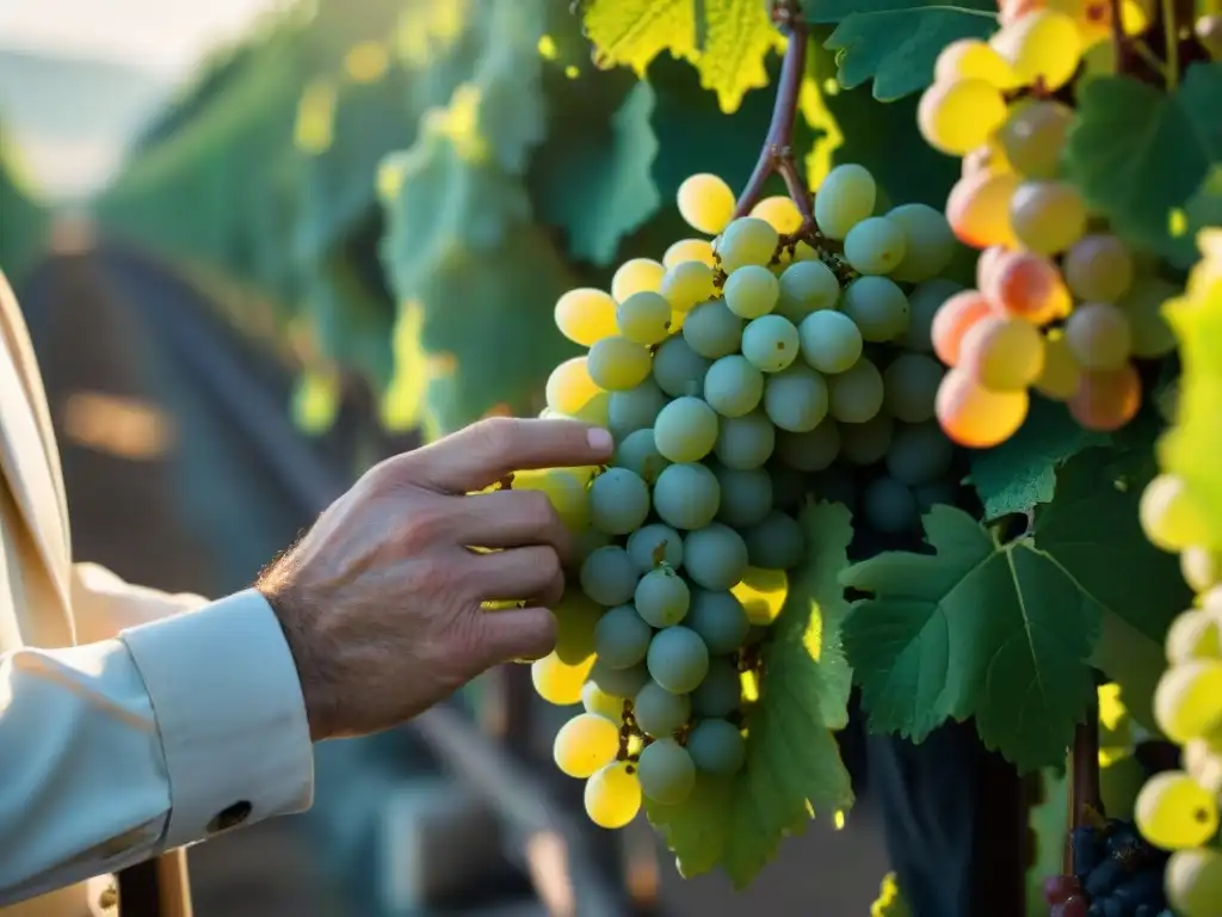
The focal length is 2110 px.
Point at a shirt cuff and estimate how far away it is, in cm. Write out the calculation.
Pixel: (226, 717)
Edges: (209, 604), (244, 822)
Size in pixels = sqrt((244 - 209)^2 + (822 - 604)^2) = 221 px
True size ≈ 9.6 cm
Distance = focal length * true size / size in pixels = 2110 * 9.6 / 221 = 91.7 cm
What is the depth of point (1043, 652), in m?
0.759
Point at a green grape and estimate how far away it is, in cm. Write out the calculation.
Pixel: (921, 242)
Edges: (918, 204), (925, 281)
Size in pixels = sqrt((925 - 918)^2 + (281 - 204)^2) = 77 px
True size ≈ 2.9 cm
Distance = focal length * true size / size in pixels = 2110 * 2.9 / 77 = 79.5 cm
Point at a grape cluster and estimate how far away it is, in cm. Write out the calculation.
Pixel: (727, 459)
Edges: (586, 806), (855, 165)
Size in pixels = sqrt((855 - 586)^2 + (806 - 165)^2) = 695 px
True size ≈ 26.9 cm
Distance = focal length * true size / size in pixels = 2110 * 26.9 / 695 = 81.7 cm
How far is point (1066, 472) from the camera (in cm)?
76.2
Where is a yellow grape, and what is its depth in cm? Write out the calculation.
Pixel: (977, 411)
Edges: (937, 399), (1022, 423)
Size in pixels = sqrt((1022 - 937)^2 + (423 - 399)^2) = 88 px
True size ≈ 2.8 cm
Distance = focal length * true size / size in pixels = 2110 * 2.8 / 88 = 67.1 cm
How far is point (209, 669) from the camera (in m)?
0.918
